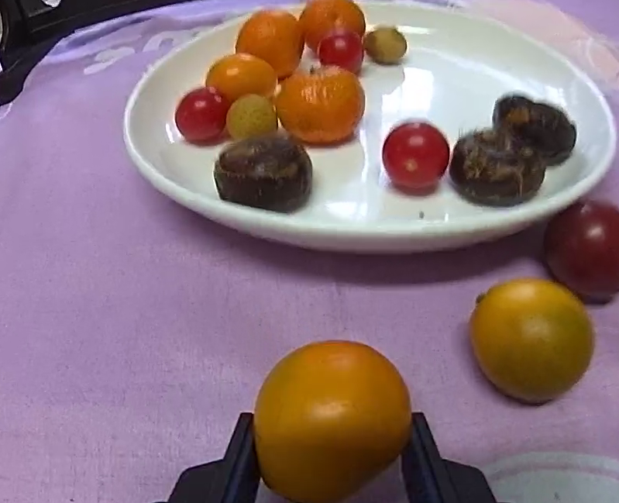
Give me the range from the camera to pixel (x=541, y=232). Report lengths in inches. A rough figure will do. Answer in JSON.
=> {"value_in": 8}
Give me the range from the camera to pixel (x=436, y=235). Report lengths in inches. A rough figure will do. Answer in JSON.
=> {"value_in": 6}
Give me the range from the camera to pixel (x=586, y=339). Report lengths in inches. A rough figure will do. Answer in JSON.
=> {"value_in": 5}
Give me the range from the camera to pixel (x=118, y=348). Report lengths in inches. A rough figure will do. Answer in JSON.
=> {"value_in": 7}
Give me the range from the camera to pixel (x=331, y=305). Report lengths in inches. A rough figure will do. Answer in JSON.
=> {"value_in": 7}
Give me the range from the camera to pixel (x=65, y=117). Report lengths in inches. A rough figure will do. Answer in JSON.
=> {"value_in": 12}
